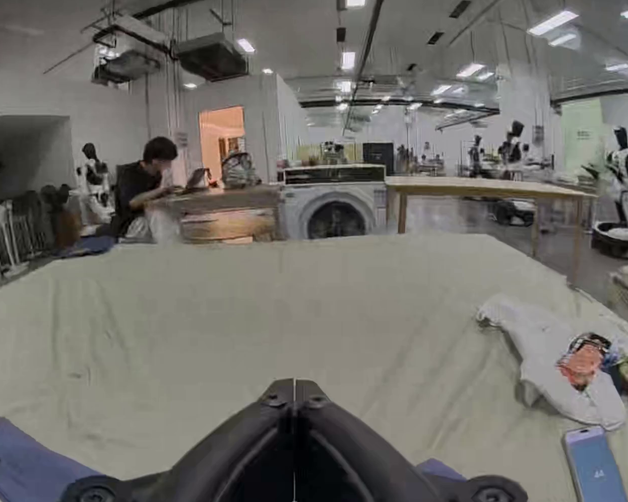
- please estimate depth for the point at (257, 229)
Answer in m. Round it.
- 2.0 metres
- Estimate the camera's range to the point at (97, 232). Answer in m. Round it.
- 3.2 metres
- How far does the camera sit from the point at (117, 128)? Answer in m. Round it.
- 4.7 metres
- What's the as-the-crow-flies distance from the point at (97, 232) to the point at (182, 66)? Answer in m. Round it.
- 3.9 metres
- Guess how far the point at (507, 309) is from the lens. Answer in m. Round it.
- 0.5 metres
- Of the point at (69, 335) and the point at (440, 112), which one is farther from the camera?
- The point at (440, 112)
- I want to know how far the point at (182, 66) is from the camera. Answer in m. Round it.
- 4.7 metres
